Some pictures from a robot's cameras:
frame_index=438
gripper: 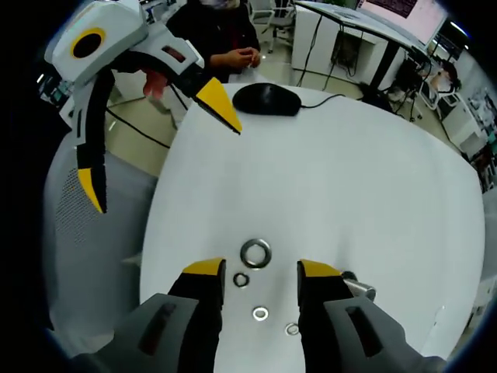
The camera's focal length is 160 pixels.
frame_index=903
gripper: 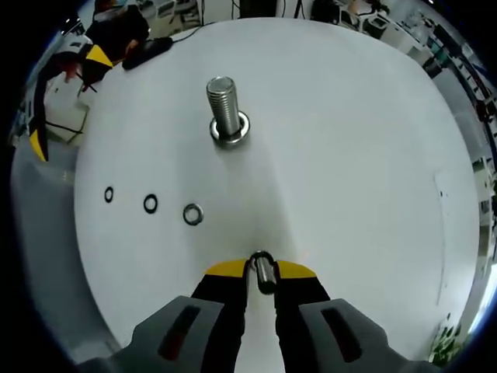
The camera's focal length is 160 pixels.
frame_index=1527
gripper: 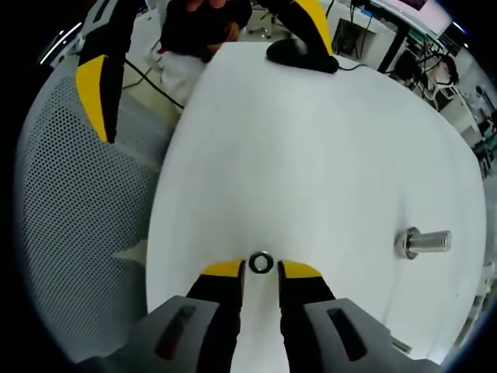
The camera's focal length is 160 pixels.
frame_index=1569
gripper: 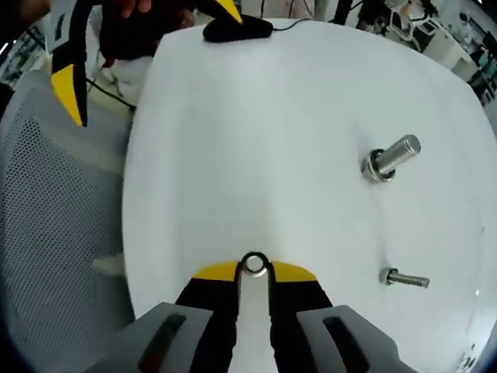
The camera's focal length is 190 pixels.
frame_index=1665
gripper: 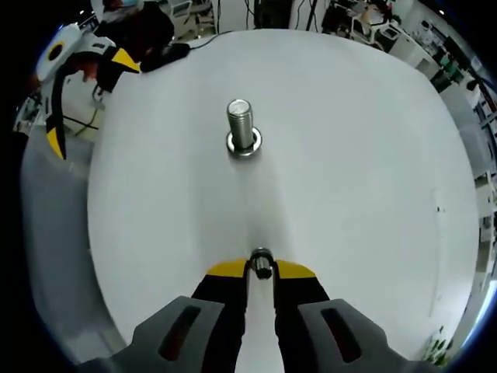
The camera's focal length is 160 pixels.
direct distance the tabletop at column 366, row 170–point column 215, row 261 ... 201mm
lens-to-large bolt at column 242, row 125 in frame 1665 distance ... 118mm
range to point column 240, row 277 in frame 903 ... 80mm
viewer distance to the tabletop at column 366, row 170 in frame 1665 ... 170mm
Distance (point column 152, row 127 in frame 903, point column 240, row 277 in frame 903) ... 180mm
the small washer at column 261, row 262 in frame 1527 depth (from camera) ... 123mm
